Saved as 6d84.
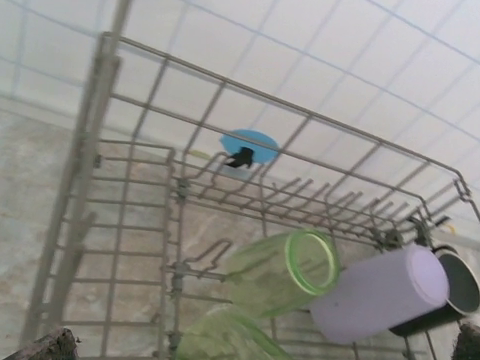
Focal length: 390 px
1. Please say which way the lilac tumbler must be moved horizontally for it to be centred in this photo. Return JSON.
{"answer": "left"}
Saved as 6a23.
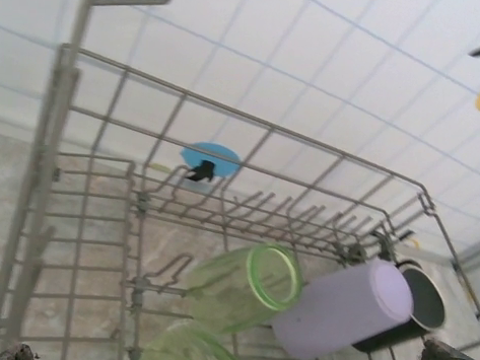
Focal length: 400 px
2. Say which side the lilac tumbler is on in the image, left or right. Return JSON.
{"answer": "right"}
